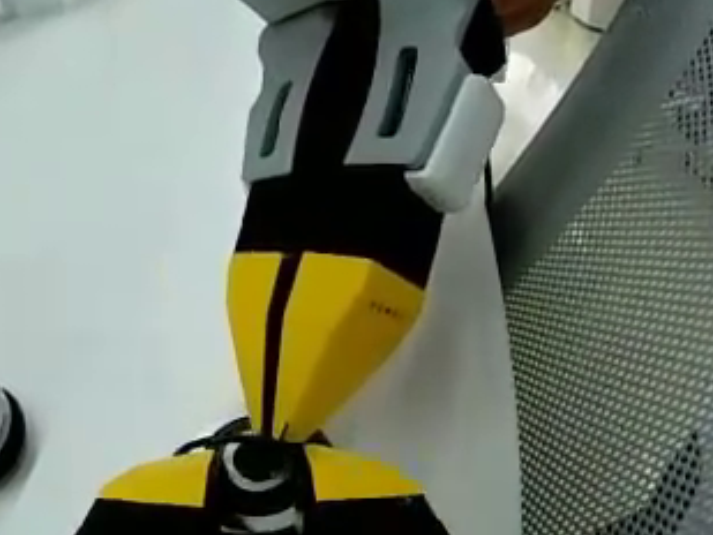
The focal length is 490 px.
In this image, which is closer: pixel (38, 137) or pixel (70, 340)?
pixel (70, 340)
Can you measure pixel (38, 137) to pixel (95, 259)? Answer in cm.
15.4
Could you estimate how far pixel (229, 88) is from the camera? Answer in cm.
33.7
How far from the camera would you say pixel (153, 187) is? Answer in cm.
24.0
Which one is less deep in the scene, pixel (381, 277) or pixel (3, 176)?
pixel (381, 277)
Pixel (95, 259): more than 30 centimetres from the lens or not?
no
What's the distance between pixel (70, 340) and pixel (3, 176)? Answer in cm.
15.6
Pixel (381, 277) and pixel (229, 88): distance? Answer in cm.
28.4
